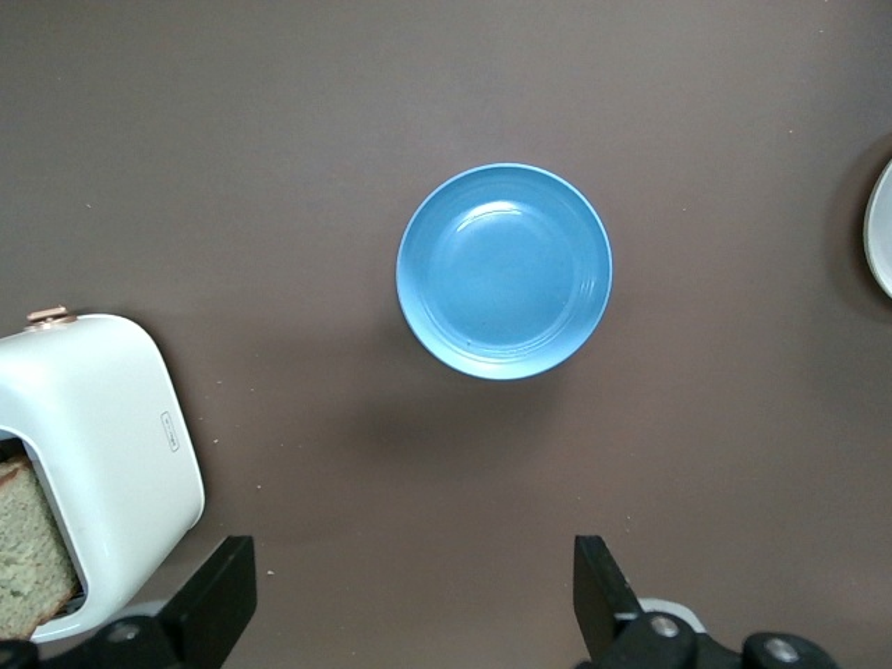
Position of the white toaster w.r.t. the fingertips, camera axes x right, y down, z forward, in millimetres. (-260, -17, 235)
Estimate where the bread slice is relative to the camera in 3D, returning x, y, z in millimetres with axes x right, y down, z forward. (-284, 165, 370)
